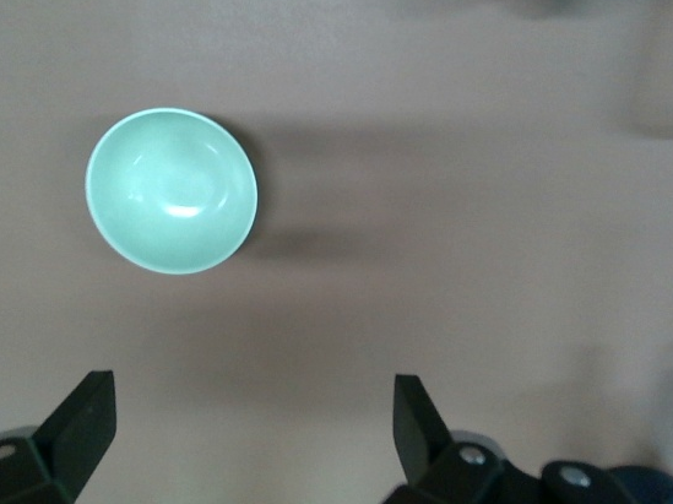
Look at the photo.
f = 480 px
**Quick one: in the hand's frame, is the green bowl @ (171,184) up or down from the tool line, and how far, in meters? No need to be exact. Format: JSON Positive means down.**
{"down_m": -0.05}

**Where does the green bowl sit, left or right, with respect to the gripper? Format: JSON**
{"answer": "left"}

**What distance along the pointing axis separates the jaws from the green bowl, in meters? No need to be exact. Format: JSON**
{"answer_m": 0.26}

